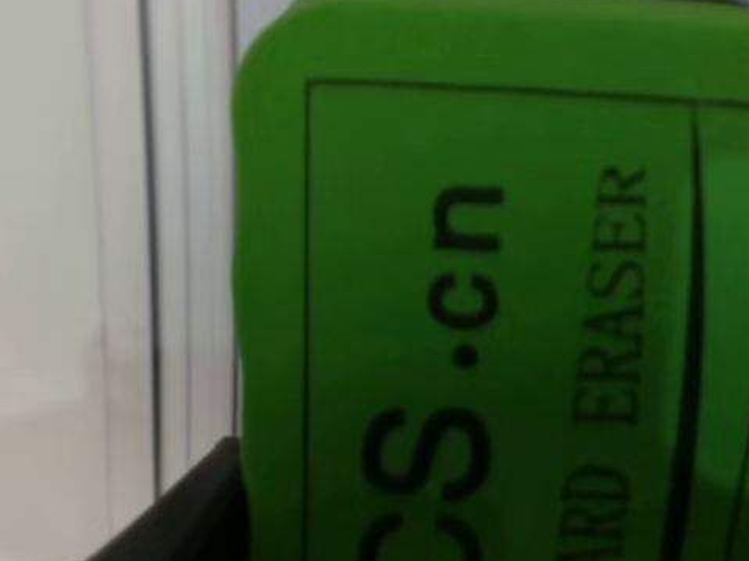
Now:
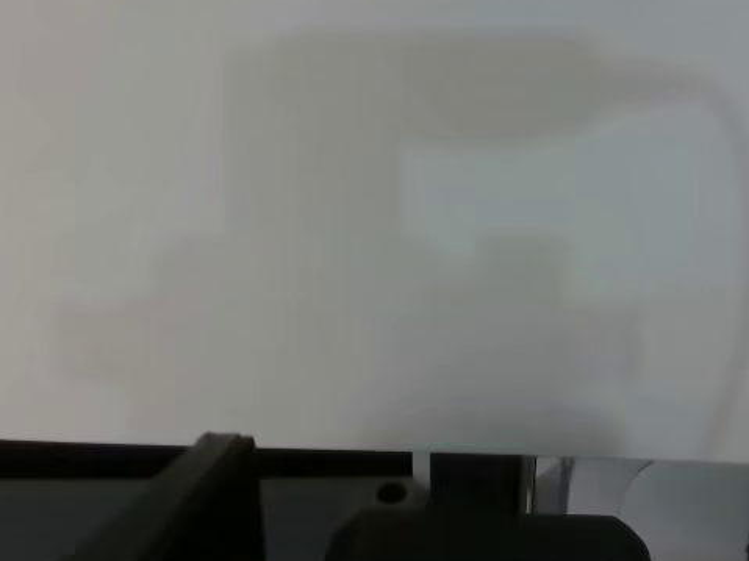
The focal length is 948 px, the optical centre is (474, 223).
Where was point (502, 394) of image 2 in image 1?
out of view
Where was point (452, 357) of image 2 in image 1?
out of view
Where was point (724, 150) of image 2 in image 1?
out of view
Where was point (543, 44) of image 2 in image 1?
out of view
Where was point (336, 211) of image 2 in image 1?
out of view
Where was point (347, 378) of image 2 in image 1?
out of view
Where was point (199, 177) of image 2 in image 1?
out of view
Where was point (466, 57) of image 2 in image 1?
out of view
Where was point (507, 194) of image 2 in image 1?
out of view
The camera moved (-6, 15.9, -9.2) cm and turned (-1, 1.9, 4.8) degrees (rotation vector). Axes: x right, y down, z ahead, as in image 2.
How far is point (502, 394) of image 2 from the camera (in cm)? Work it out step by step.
Same point in image 1: out of view, so can't triangulate
Depth by eye: about 32.9 cm
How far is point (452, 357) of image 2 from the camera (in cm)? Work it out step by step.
Same point in image 1: out of view, so can't triangulate
Depth by eye: about 32.4 cm
